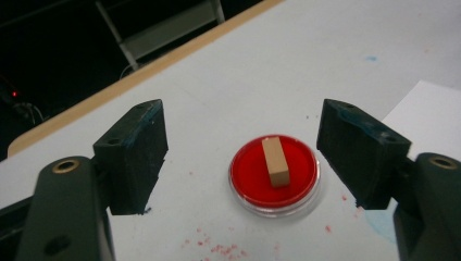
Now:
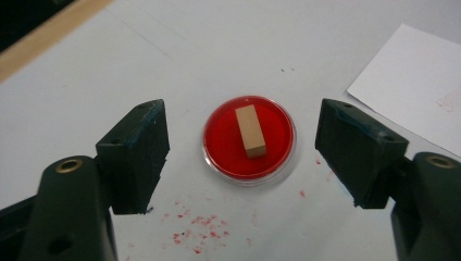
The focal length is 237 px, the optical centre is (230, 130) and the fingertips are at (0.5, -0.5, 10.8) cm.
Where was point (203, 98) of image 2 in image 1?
[233, 137]
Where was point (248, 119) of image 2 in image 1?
[273, 148]
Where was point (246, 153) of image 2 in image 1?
[270, 182]
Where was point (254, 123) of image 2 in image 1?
[279, 151]
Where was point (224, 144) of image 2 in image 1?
[249, 173]
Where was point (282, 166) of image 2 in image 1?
[306, 198]
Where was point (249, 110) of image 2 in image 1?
[274, 140]
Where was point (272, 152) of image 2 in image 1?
[296, 182]
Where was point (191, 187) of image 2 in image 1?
[215, 216]
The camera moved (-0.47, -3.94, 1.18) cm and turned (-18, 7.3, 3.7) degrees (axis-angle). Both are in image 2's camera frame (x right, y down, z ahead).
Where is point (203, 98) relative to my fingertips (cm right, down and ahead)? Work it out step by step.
Match in image 1: (233, 137)
Lens distortion: small
Without the rotation = (233, 137) rotated by (18, -7.3, -3.7) degrees = (200, 61)
Disparity in y = 61 − 98 = -37 px
Pixels from centre = 61 − 130 = -69 px
Depth = (focal length × move down − pixels from centre × move ahead) / disparity = (237 × (-3.94) − (-69) × 1.18) / (-37) = (-933.78 − (-81.42)) / (-37) = -852.36 / (-37) = 23.0 cm
Right of the camera = (x − centre x) × depth / focal length = (203 − 230) × 23.0 / 237 = -2.6 cm
Down from the camera = (y − centre y) × depth / focal length = (98 − 130) × 23.0 / 237 = -3.1 cm
From the fingertips = (right, down, depth) − fingertips = (-2.6, -3.1, 23.0) − (0.5, -0.5, 10.8) = (-3.1, -2.6, 12.2) cm
Between the fingers? no
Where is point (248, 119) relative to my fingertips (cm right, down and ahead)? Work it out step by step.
Match in image 1: (273, 148)
Lens distortion: small
Without the rotation = (273, 148) rotated by (18, -7.3, -3.7) degrees = (242, 71)
Disparity in y = 71 − 119 = -48 px
Pixels from centre = 71 − 130 = -59 px
Depth = (focal length × move down − pixels from centre × move ahead) / disparity = (237 × (-3.94) − (-59) × 1.18) / (-48) = (-933.78 − (-69.62)) / (-48) = -864.16 / (-48) = 18.0 cm
Right of the camera = (x − centre x) × depth / focal length = (248 − 230) × 18.0 / 237 = 1.4 cm
Down from the camera = (y − centre y) × depth / focal length = (119 − 130) × 18.0 / 237 = -0.8 cm
From the fingertips = (right, down, depth) − fingertips = (1.4, -0.8, 18.0) − (0.5, -0.5, 10.8) = (0.9, -0.3, 7.2) cm
Between the fingers? no
